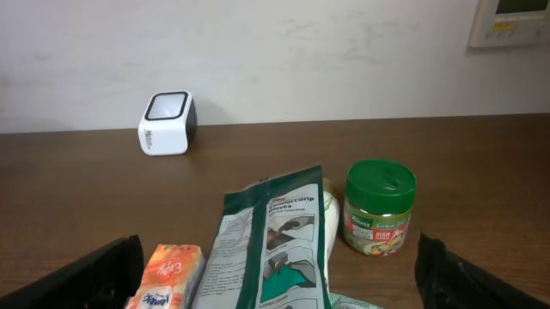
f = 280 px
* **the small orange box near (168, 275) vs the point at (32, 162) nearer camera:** small orange box near (168, 275)
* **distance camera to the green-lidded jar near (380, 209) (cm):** 26.1
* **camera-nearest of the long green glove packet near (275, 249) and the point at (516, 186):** long green glove packet near (275, 249)
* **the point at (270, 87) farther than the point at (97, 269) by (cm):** 52.4
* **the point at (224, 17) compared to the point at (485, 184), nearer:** point at (485, 184)
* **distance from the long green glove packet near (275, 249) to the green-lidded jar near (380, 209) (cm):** 10.5
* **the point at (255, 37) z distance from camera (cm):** 54.6
